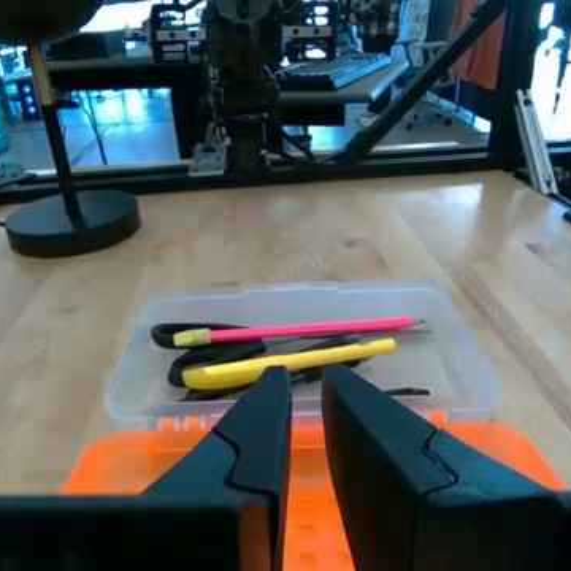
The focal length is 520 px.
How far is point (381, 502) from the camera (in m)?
0.071
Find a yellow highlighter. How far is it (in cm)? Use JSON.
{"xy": [214, 378], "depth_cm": 31.4}
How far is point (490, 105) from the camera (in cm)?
72.0
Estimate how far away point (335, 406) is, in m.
0.092
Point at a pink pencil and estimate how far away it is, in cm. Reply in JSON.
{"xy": [194, 338], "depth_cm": 35.2}
